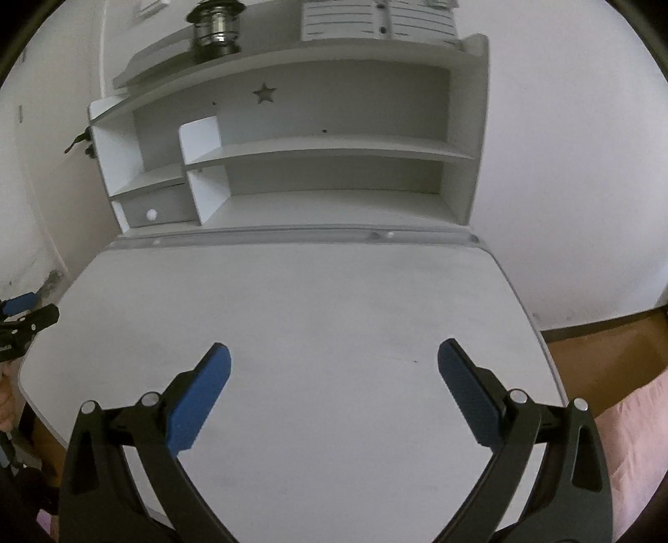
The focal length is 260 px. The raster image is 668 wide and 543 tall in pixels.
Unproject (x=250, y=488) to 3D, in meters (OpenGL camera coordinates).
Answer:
(-0.058, -0.149, -0.125)

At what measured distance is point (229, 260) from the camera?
34.1cm

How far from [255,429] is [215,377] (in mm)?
109

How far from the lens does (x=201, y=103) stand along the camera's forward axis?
1.386 ft

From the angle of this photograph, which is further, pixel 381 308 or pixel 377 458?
pixel 381 308

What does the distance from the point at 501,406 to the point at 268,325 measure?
0.734ft

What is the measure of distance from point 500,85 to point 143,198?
2.767 feet

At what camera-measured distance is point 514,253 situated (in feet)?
2.14

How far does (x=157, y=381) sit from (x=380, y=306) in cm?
24.1

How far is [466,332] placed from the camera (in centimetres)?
23.0

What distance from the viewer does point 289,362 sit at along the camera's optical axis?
21.5cm

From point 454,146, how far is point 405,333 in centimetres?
38.0

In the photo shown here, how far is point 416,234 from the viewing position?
38.1cm

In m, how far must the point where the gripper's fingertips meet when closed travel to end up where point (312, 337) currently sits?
0.11

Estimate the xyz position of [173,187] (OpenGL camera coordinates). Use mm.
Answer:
(-313, 169, -409)

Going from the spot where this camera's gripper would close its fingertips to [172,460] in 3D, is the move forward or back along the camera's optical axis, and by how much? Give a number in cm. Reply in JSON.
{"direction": "back", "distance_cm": 8.7}

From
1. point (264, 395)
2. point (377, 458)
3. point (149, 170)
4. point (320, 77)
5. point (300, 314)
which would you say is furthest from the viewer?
point (149, 170)

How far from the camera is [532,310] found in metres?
0.79

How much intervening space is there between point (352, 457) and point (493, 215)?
0.67 meters

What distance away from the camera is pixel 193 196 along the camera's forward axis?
40.9 centimetres

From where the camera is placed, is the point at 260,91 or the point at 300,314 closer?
the point at 300,314

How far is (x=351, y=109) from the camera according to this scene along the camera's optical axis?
43.5cm

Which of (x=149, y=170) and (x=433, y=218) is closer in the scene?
(x=433, y=218)

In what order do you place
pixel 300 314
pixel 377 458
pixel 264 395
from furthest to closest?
pixel 300 314 → pixel 264 395 → pixel 377 458

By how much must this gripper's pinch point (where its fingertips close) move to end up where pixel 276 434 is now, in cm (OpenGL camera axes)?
(-4.4, -8.3, -3.3)

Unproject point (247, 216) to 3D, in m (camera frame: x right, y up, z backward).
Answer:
(-0.161, 0.107, -0.451)

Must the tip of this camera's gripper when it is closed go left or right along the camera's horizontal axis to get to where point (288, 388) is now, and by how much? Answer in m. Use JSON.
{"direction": "left", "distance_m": 0.039}
